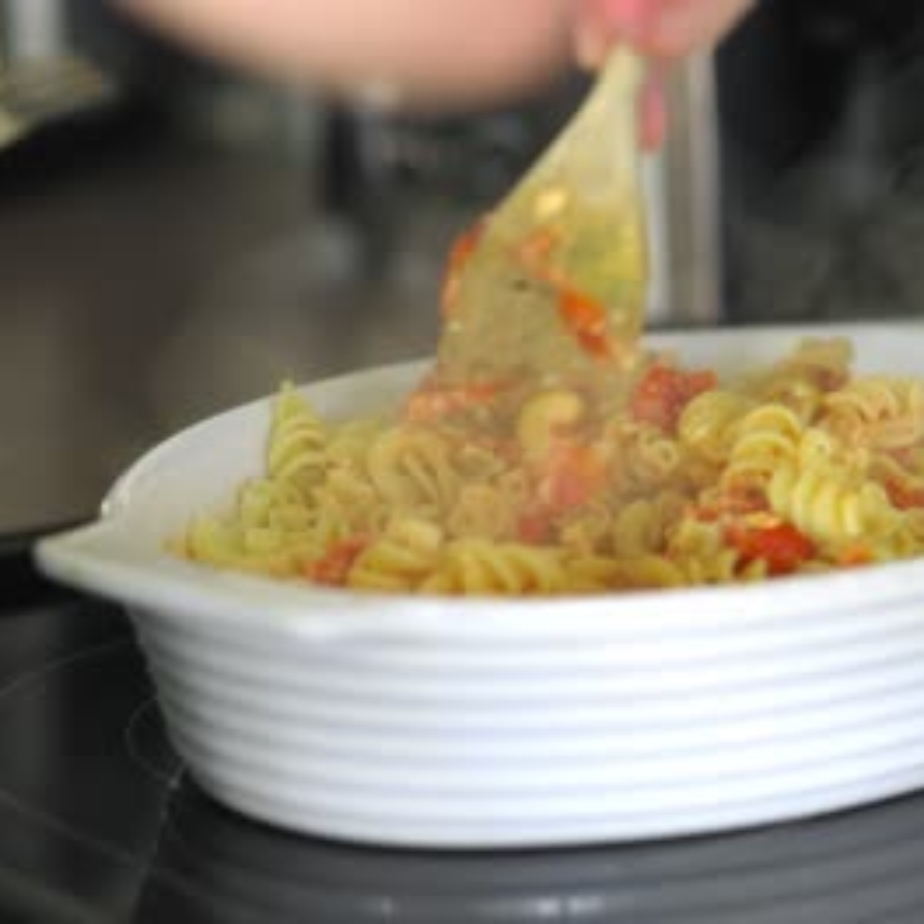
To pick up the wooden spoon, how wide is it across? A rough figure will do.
52 millimeters
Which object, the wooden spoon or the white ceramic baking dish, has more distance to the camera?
the wooden spoon
